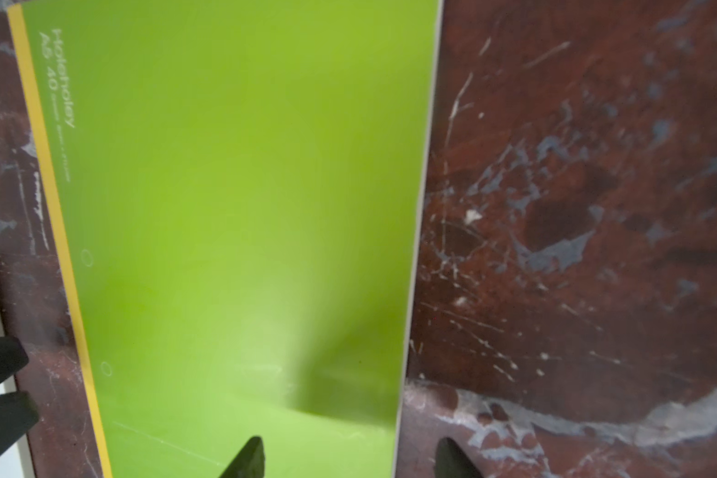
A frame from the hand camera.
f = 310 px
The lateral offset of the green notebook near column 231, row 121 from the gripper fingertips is 3.8 centimeters to the left.
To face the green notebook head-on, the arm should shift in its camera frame up.
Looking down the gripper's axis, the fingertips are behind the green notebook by 4.5 centimeters.
